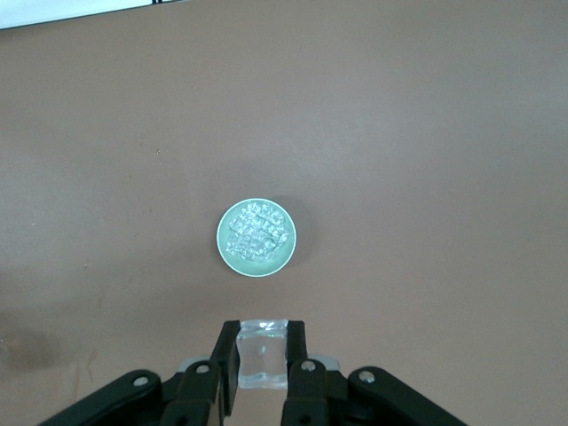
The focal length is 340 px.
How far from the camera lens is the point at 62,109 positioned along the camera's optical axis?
605mm

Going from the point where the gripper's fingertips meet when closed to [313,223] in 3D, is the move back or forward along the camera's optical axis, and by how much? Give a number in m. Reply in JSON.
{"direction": "forward", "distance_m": 0.469}

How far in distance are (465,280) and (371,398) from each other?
0.64 m

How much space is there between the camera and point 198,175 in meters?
0.62

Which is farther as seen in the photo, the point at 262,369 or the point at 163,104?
the point at 163,104

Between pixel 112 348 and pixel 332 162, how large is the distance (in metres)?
0.54

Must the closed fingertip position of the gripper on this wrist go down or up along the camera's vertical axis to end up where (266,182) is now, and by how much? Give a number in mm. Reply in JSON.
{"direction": "up", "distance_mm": 118}

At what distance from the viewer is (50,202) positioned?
2.020 ft

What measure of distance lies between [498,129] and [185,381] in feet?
2.31

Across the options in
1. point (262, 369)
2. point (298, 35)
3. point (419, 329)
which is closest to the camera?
point (262, 369)

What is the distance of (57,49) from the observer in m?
0.60

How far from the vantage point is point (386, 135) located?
62.5cm

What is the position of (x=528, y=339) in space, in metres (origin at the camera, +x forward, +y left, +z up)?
(0.662, -0.472, -0.244)

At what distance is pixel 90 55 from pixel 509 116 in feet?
2.51

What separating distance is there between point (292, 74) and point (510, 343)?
2.159 ft

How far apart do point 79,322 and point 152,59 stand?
1.635ft

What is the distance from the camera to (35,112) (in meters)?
0.60

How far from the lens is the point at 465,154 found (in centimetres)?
63.2

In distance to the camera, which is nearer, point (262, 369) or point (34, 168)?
point (262, 369)

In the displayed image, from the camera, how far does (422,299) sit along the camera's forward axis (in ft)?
2.13

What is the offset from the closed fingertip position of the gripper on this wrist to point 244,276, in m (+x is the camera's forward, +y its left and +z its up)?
(0.472, 0.066, -0.055)

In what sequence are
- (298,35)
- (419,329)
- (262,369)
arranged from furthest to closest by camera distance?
(419,329) → (298,35) → (262,369)

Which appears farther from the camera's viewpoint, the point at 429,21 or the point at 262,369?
the point at 429,21

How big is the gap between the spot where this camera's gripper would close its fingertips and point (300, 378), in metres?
0.06

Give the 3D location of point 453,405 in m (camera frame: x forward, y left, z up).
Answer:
(0.667, -0.329, -0.374)

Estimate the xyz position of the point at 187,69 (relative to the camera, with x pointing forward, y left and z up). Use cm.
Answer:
(60.7, 17.5, 25.7)

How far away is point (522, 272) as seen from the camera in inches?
25.65
